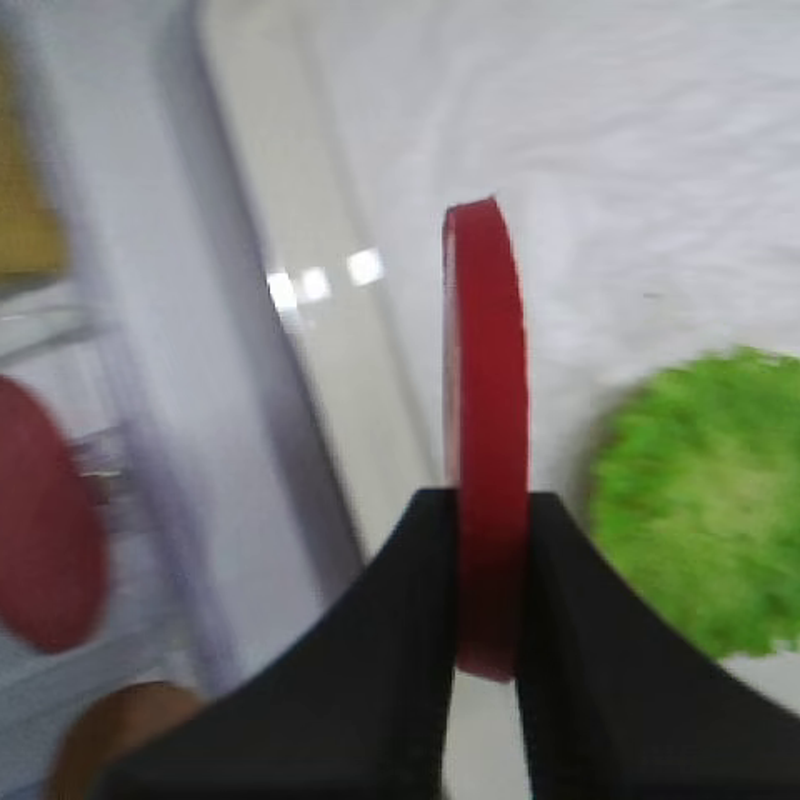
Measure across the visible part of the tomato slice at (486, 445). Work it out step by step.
Actual size ≈ 7.0 cm
Edges: (484, 200), (489, 679)
Apparent size = √((489 - 484)² + (679 - 200)²) = 479 px
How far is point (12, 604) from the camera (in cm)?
21.7
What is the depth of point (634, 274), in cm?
30.4
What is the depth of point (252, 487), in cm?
29.3
